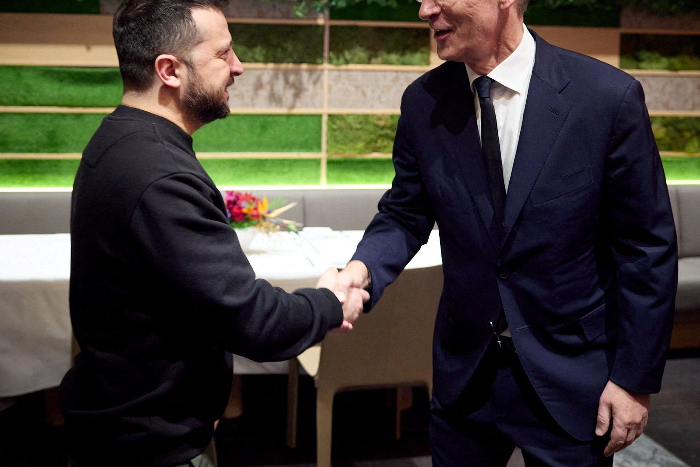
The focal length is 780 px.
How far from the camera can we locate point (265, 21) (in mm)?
4635

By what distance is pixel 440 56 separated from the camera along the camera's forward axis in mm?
1573

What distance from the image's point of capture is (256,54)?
4.66 metres

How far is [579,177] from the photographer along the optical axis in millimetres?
1444

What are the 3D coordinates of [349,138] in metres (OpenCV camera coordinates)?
(-0.01, -0.59, 4.87)

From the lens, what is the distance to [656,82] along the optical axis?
5.14 metres

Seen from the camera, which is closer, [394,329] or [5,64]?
[394,329]

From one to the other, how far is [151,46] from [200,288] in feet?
1.49

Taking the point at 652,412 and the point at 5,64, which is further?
the point at 5,64

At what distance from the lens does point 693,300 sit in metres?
4.36

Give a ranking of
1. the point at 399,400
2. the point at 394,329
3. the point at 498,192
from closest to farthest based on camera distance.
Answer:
the point at 498,192 → the point at 394,329 → the point at 399,400

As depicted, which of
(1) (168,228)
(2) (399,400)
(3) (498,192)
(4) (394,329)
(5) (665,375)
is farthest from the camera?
(5) (665,375)

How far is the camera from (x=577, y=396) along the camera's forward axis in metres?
1.49

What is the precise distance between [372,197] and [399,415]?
5.20 ft

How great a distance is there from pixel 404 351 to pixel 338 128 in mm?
2363

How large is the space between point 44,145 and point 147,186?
3631mm

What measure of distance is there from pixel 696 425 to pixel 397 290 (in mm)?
1856

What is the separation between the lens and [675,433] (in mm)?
3510

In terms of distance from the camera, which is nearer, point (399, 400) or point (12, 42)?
point (399, 400)

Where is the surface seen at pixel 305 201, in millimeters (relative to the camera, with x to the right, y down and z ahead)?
(-255, -184, 4527)

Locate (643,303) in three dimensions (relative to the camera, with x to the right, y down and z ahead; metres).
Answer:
(0.53, 0.13, 1.43)

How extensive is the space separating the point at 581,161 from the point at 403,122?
16.2 inches

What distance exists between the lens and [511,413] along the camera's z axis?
5.00 ft
